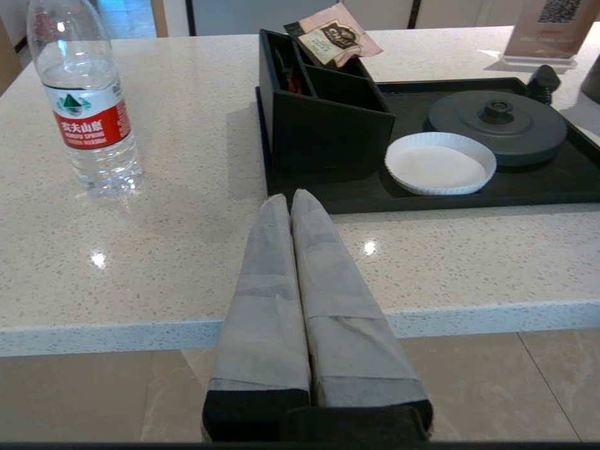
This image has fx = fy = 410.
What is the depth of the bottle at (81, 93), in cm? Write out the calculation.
Physical size ≈ 5.3 cm
Opposite edges: (50, 102), (120, 84)
Apparent size = √((120 - 50)² + (102 - 84)²) = 72 px
Depth = focal length × physical size / apparent size = 410 × 5.3 / 72 = 30.2 cm
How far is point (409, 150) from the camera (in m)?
0.44
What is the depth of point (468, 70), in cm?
61.4
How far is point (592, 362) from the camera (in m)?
1.21
